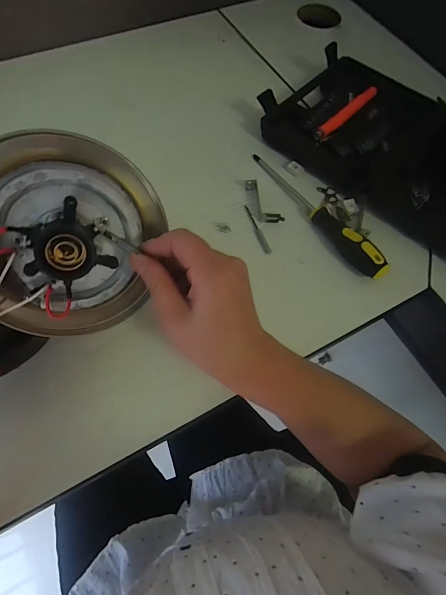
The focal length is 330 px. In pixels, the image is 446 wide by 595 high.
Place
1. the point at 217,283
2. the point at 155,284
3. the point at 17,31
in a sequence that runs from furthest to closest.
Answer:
the point at 17,31
the point at 155,284
the point at 217,283

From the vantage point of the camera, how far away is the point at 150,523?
463mm

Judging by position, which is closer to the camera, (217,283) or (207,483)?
(217,283)

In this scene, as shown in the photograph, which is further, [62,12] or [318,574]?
[62,12]

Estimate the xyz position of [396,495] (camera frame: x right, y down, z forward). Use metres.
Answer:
(0.124, 0.141, 0.236)

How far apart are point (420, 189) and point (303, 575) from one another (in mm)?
429

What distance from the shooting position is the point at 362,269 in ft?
1.196

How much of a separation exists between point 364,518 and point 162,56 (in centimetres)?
63.1

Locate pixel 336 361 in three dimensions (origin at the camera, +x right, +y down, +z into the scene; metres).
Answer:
(0.245, 0.138, 0.719)

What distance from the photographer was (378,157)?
17.02 inches

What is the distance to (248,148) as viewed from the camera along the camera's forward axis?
0.448 metres

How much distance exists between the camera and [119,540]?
43.2 cm

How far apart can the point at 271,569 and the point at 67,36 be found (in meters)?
0.735

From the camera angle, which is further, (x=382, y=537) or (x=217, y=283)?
(x=382, y=537)

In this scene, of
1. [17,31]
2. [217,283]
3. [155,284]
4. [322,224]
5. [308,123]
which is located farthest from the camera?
[17,31]

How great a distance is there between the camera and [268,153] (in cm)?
44.4

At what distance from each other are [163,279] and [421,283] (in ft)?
1.001

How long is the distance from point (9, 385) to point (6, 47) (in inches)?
20.50

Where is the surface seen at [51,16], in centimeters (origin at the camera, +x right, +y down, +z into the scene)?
(-26.3, -43.1, 50.9)

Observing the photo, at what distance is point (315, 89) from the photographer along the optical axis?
0.503m

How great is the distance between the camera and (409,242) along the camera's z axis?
39.9 centimetres

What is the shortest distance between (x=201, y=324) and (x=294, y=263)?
0.674ft

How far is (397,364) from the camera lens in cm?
53.1
